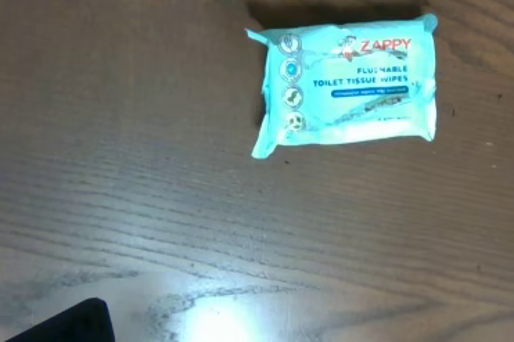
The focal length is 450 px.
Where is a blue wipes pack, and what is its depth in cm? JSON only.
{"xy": [349, 87], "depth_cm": 27.5}
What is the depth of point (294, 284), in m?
0.324
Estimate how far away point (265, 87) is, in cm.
27.0
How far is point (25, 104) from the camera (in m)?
0.267
